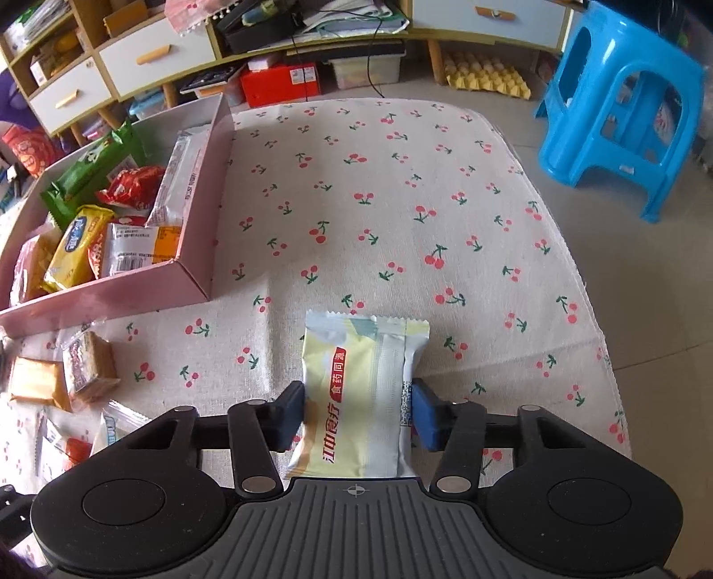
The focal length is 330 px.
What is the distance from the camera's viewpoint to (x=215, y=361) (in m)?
0.17

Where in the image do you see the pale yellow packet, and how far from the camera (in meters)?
(361, 392), 0.125 meters

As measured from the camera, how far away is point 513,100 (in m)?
0.81

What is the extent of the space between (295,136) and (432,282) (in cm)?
18.2

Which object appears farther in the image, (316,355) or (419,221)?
(419,221)

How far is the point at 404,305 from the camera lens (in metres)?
0.18

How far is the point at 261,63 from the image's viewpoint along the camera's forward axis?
741 mm

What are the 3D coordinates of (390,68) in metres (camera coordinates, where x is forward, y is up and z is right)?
(0.805, 0.712, 0.098)

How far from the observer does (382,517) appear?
4.9 centimetres

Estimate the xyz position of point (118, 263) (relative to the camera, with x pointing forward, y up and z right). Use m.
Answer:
(0.173, 0.028, -0.154)

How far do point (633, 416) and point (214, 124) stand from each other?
0.73 meters

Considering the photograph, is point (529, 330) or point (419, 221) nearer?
point (529, 330)

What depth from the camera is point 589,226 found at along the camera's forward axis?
1.962 feet

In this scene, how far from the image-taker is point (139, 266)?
178 millimetres

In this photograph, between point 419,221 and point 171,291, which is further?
point 419,221

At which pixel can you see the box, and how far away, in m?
[196, 250], 0.180 m

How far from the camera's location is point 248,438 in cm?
7.2

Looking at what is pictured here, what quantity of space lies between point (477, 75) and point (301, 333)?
3.546 feet

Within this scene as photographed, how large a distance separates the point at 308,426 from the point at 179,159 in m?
0.22
